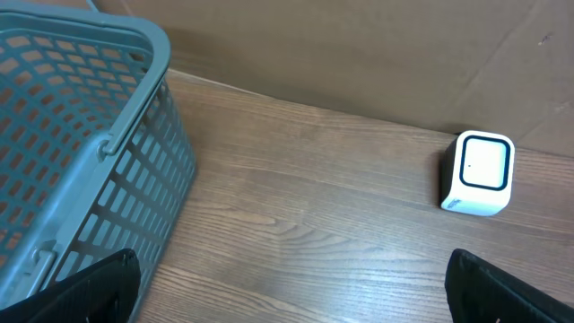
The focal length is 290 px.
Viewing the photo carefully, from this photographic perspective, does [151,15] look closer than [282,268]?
No

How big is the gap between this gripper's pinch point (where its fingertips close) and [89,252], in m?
0.280

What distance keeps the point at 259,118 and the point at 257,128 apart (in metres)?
0.025

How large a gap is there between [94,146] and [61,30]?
0.250 meters

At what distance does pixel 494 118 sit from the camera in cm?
52.0

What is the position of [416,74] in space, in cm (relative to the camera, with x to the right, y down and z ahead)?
(21.6, -14.9, 48.8)

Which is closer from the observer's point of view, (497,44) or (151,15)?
(497,44)

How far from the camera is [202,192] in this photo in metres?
0.547

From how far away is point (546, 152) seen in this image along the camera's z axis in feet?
1.816

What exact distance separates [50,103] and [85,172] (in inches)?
5.28

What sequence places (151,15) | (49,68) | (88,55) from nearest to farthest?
1. (88,55)
2. (49,68)
3. (151,15)

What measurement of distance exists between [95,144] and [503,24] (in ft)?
2.284

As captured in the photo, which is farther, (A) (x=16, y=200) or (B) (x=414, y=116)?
(B) (x=414, y=116)

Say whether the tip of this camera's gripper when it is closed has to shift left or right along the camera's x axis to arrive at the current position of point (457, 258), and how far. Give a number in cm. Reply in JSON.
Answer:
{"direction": "right", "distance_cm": 5.1}

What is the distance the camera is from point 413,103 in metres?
0.549

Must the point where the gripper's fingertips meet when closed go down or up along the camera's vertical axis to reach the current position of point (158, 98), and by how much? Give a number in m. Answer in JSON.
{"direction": "up", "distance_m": 0.109}

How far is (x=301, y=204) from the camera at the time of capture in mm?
532

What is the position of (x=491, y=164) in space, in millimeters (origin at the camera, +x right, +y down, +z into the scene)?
(329, 3, 467)

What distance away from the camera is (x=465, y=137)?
1.574 feet

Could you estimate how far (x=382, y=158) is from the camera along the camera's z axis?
1.865 ft

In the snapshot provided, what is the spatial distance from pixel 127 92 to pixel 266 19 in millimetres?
254

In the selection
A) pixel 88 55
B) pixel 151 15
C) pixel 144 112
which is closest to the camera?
pixel 144 112

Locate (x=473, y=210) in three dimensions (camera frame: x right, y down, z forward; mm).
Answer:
(316, 82, 494)

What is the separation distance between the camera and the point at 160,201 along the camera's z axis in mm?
419

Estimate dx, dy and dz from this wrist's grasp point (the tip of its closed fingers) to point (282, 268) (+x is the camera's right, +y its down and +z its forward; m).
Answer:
(-0.010, 0.142, 0.387)

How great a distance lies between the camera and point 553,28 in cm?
36.2

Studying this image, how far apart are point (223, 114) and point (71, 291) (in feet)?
1.908
